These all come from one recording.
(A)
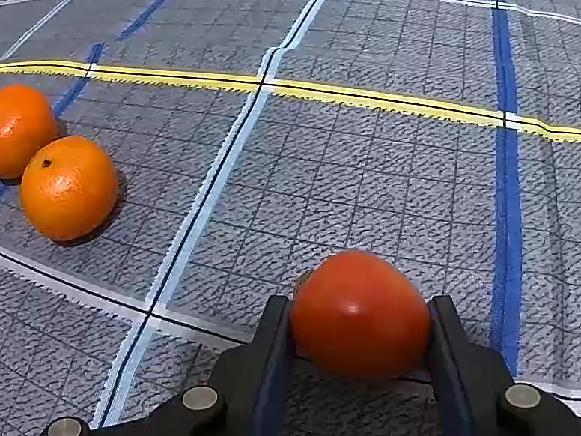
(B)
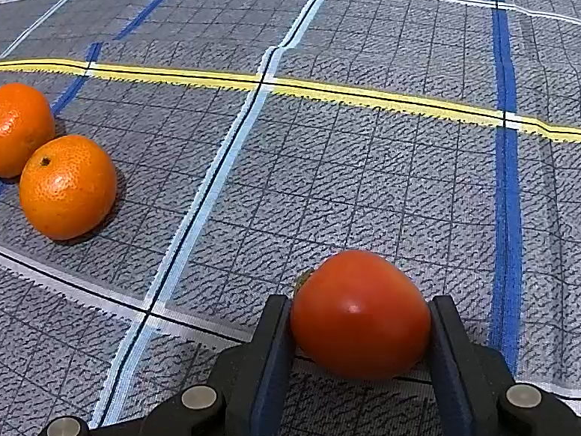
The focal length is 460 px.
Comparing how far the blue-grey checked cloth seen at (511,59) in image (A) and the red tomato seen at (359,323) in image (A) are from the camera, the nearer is the red tomato.
